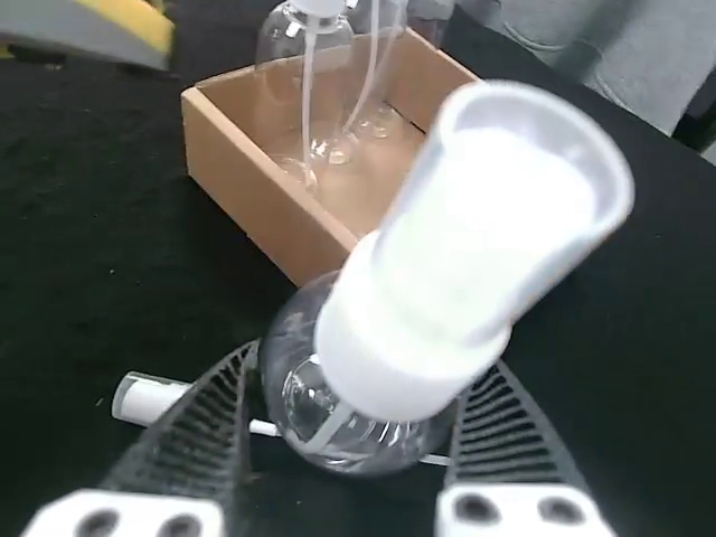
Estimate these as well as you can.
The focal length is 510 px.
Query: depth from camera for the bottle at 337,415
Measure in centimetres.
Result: approx. 10.0 centimetres
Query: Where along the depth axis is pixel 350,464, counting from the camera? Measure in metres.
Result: approx. 0.108 metres
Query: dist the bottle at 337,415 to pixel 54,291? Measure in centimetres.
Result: approx. 16.0 centimetres
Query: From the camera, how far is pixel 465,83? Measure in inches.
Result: approx. 11.0 inches
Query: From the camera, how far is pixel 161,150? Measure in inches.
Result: approx. 10.2 inches
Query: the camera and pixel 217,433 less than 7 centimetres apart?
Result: no
